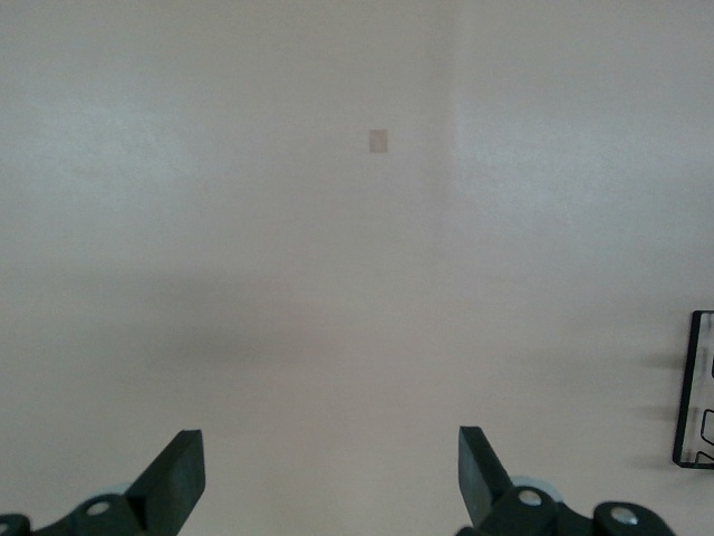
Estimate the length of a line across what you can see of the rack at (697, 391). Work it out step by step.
Real size ≈ 22.3 cm
Edges: (693, 313), (693, 468)
Apparent size = 468 - 313 = 155 px
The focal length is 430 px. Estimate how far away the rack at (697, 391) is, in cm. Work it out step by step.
Depth = focal length × real size / apparent size = 430 × 22.3 / 155 = 61.9 cm
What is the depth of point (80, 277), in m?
0.586
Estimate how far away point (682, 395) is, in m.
0.602
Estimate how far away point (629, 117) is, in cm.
55.4
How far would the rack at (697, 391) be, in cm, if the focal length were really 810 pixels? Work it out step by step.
Depth = focal length × real size / apparent size = 810 × 22.3 / 155 = 116.5 cm
